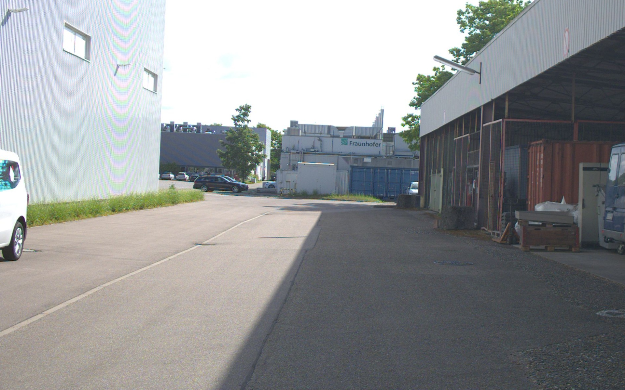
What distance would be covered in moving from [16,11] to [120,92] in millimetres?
15257

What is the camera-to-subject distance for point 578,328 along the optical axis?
462 inches

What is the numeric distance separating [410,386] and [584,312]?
5.56 m

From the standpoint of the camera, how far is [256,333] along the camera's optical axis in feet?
35.8

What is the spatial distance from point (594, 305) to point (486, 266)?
6.01m

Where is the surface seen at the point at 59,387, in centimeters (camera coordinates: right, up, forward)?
(-184, -143, 816)

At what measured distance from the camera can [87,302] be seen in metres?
13.4

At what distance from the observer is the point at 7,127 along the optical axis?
32459 mm

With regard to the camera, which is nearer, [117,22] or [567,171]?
[567,171]

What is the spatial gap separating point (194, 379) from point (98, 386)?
0.76 metres

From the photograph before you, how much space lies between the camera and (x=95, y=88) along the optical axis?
4321cm

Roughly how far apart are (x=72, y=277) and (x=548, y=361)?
843 cm

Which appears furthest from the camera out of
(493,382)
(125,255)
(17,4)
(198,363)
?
(17,4)

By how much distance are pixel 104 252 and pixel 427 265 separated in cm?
617

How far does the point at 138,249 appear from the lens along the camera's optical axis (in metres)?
22.5

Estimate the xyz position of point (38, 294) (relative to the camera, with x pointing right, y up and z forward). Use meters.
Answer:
(-3.39, -1.28, 13.92)

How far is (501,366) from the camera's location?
9.33 meters

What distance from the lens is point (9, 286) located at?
47.4 feet

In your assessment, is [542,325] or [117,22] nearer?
[542,325]

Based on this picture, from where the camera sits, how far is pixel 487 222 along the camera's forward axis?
34.4 metres

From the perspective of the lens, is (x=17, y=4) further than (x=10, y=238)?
Yes

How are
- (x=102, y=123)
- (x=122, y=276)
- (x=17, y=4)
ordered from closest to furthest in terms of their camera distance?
(x=122, y=276)
(x=17, y=4)
(x=102, y=123)

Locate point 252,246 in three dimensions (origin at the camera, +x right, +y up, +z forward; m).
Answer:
(-1.29, -1.24, 25.07)
